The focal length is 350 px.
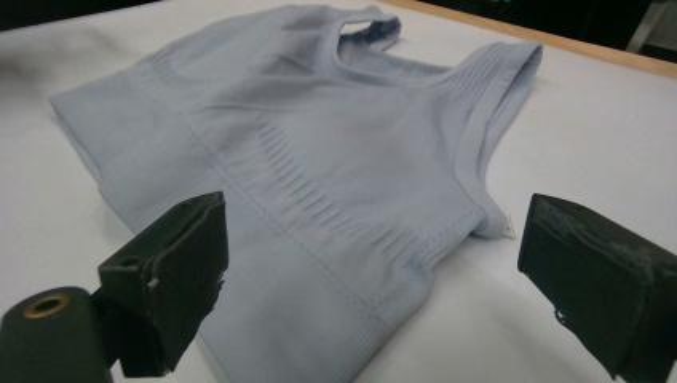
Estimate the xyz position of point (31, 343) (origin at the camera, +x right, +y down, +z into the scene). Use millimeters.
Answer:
(-45, 22, 51)

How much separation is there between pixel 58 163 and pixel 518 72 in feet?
1.136

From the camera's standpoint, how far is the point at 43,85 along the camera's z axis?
12.64 inches

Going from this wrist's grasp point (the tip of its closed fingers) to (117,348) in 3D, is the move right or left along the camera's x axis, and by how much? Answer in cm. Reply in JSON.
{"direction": "left", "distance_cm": 5.0}

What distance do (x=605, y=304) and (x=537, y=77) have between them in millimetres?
302

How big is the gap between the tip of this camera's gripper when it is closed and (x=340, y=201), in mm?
73

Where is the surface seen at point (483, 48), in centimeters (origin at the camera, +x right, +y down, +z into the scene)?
(12.6, -12.4, 29.9)

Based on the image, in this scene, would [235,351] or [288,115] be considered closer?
[235,351]

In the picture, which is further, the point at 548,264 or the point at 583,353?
the point at 583,353

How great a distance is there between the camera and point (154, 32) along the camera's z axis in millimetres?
419

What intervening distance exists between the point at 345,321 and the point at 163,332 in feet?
0.287

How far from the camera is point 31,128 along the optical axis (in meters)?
0.267

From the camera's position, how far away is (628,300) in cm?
6.3

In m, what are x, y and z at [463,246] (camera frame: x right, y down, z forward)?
(0.063, 0.028, 0.175)

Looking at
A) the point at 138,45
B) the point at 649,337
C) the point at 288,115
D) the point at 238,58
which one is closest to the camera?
the point at 649,337

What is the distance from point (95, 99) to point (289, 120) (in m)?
0.177

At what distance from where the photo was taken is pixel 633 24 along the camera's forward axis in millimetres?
1295

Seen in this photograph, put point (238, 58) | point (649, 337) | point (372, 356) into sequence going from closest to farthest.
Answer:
1. point (649, 337)
2. point (372, 356)
3. point (238, 58)

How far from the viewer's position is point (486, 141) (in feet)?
0.761

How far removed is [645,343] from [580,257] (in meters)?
0.017

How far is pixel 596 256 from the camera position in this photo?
0.068m

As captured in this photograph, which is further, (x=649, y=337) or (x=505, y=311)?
(x=505, y=311)

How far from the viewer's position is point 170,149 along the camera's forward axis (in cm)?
19.9

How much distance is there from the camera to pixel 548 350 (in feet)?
0.451

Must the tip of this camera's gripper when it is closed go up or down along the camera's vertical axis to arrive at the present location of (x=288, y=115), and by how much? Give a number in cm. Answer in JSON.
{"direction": "up", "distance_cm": 5.6}

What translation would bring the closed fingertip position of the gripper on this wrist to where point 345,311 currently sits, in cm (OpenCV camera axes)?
(-0.6, 4.3, 3.0)

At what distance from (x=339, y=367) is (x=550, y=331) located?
0.293 feet
